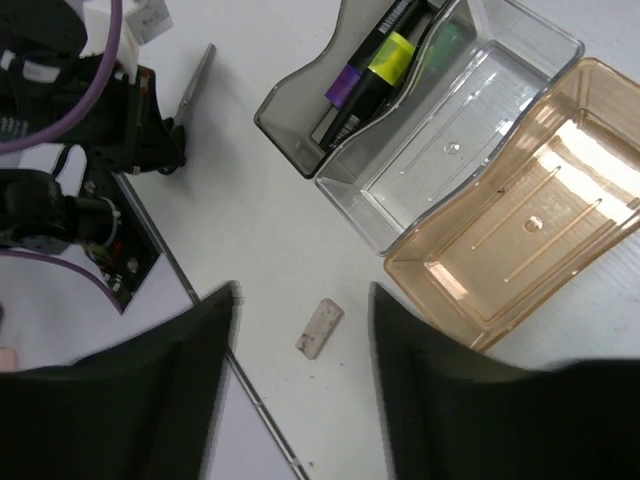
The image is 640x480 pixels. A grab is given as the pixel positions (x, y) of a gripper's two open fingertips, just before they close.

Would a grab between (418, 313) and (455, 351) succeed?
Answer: No

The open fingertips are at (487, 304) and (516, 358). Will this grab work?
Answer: Yes

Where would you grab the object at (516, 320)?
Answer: [[488, 315], [517, 347]]

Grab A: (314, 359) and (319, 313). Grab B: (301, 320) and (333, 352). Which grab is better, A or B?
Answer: B

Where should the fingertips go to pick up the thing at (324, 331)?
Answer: [[305, 314], [338, 344]]

